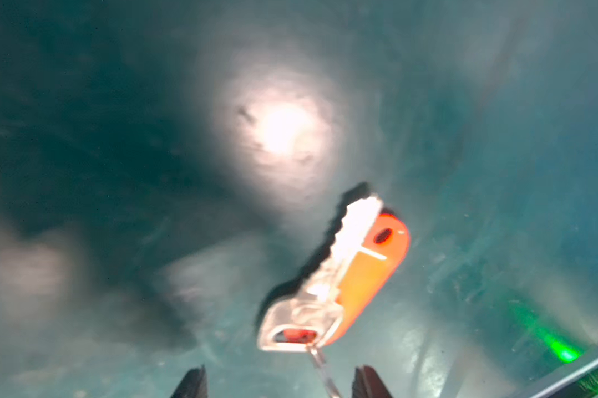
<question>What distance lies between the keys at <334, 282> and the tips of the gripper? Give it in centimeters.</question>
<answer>3.0 cm</answer>
